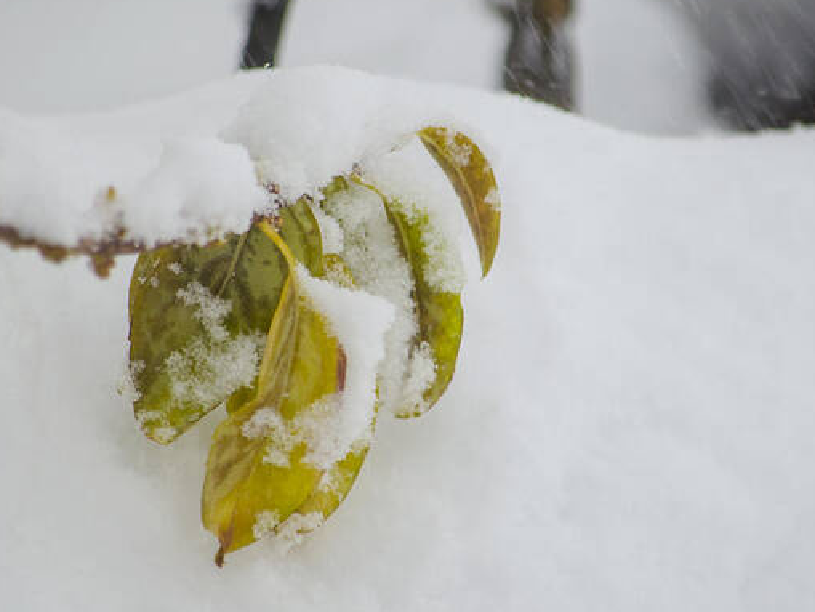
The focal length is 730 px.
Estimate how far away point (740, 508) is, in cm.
15.6
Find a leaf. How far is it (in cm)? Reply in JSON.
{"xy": [266, 425], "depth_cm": 13.9}
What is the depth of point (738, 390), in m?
0.177
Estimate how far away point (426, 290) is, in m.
0.157
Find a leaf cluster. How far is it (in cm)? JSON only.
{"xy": [289, 345], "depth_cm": 13.8}
